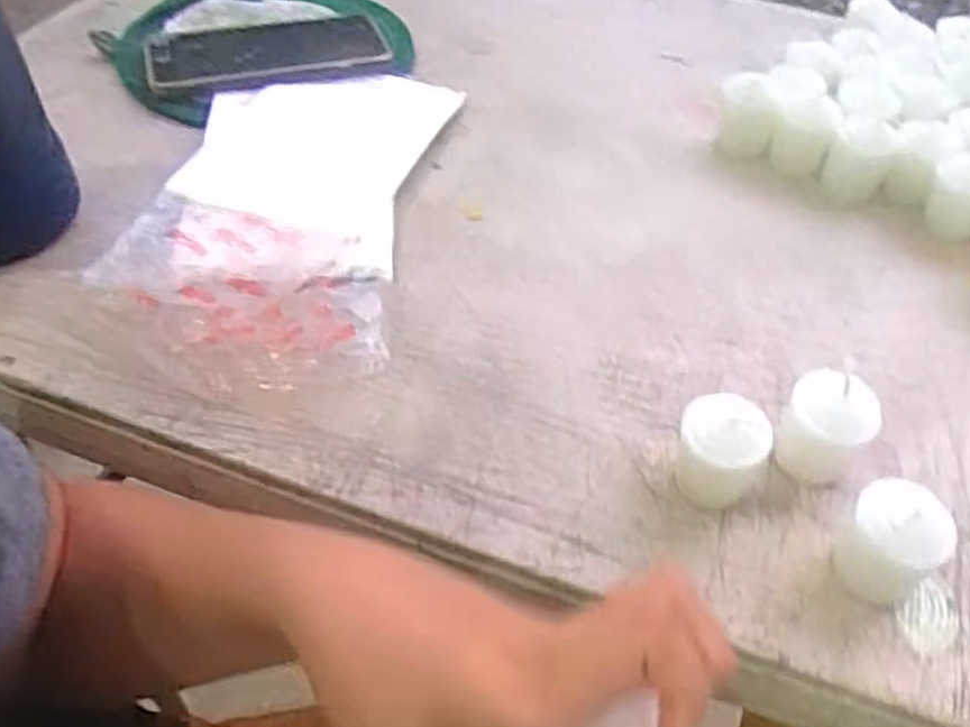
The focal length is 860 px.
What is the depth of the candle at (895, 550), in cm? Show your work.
Edges: (843, 586), (938, 498)
Physical span: about 5.3 cm
Apparent span = sqrt((938 - 843)^2 + (586 - 498)^2) = 129 px
Depth = focal length * physical span / apparent span = 860 * 5.3 / 129 = 35.3 cm
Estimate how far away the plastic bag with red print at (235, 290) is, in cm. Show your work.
Edges: (85, 271), (388, 357)
Physical span: about 16.1 cm
Apparent span = sqrt((388 - 85)^2 + (357 - 271)^2) = 315 px
Depth = focal length * physical span / apparent span = 860 * 16.1 / 315 = 44.0 cm
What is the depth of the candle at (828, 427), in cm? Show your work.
Edges: (827, 369), (827, 486)
Physical span: about 5.3 cm
Apparent span = 486 - 369 = 117 px
Depth = focal length * physical span / apparent span = 860 * 5.3 / 117 = 39.0 cm
